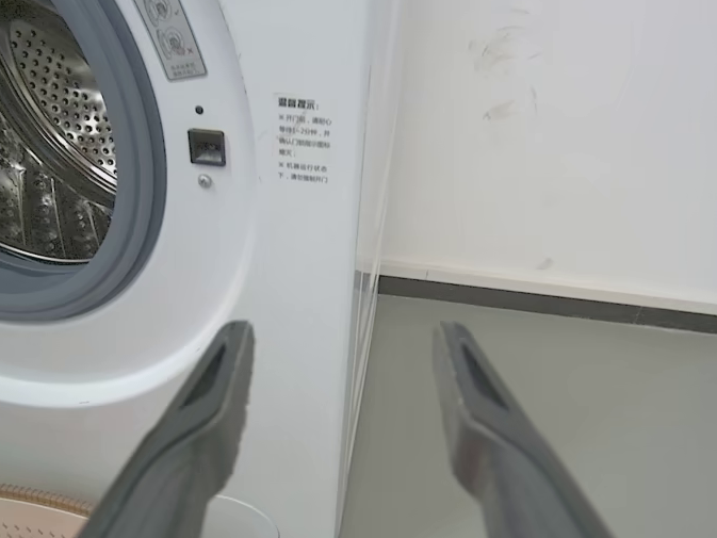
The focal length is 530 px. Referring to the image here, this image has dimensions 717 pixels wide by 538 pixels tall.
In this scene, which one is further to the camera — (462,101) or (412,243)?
(412,243)

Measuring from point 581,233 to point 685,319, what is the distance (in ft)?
0.904

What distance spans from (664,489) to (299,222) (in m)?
0.678

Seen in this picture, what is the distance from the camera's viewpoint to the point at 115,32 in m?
0.303

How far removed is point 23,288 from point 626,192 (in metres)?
0.877

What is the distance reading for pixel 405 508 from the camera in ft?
2.163

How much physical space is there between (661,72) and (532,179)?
0.232m

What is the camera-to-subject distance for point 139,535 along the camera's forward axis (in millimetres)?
64

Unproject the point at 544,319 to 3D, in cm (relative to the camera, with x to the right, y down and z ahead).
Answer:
(35.9, 9.7, 102.4)

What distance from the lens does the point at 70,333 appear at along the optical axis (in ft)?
1.429

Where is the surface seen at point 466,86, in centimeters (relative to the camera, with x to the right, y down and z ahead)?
(16.7, -28.6, 84.9)

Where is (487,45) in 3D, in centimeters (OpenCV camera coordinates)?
(19.2, -33.5, 81.5)

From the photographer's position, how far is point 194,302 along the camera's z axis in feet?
1.301

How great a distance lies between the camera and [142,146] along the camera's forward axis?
33.5 centimetres

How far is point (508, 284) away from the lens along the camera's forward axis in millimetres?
1001

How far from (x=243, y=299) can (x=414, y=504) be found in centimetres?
44.3

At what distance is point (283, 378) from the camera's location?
1.313 ft

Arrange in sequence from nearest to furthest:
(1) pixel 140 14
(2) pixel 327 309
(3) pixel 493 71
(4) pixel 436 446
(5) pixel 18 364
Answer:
(1) pixel 140 14 < (2) pixel 327 309 < (5) pixel 18 364 < (4) pixel 436 446 < (3) pixel 493 71

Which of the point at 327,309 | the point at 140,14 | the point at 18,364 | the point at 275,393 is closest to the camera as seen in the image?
the point at 140,14

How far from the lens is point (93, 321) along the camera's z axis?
1.394 feet

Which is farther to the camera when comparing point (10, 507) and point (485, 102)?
point (485, 102)

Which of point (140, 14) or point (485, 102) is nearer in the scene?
point (140, 14)

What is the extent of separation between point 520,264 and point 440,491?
18.67 inches
